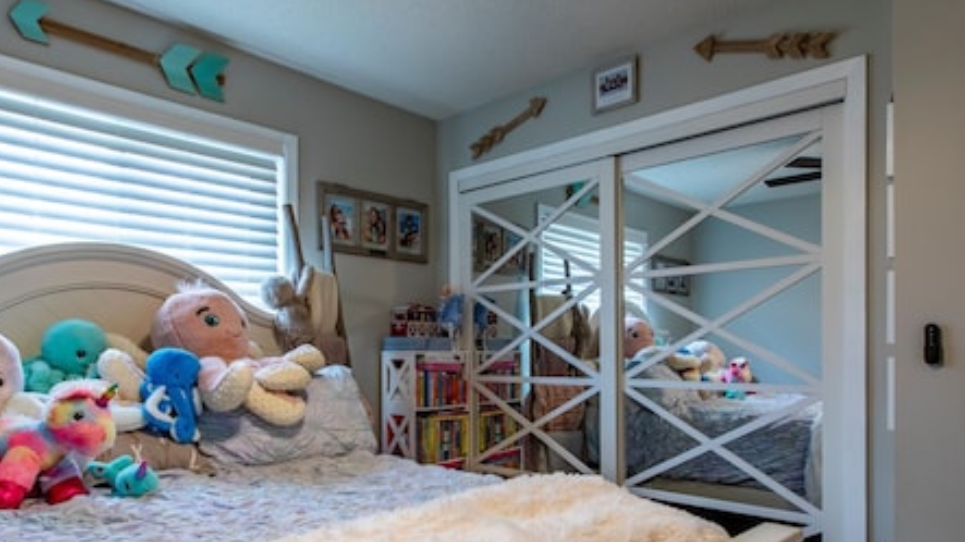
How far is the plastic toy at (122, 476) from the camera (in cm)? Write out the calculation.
Opposite edges: (88, 475), (158, 475)
Actual size ≈ 18.9 cm
Apparent size = 158 - 88 = 70 px
Focal length ≈ 650 px
Depth = focal length × actual size / apparent size = 650 × 18.9 / 70 = 175.5 cm
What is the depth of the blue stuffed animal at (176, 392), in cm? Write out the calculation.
Opposite edges: (179, 348), (176, 442)
Actual size ≈ 30.8 cm
Apparent size = √((179 - 176)² + (442 - 348)²) = 94 px
Depth = focal length × actual size / apparent size = 650 × 30.8 / 94 = 213.0 cm
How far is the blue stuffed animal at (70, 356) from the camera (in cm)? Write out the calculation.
Opposite edges: (24, 360), (98, 360)
Actual size ≈ 24.7 cm
Apparent size = 98 - 24 = 74 px
Depth = focal length × actual size / apparent size = 650 × 24.7 / 74 = 217.0 cm
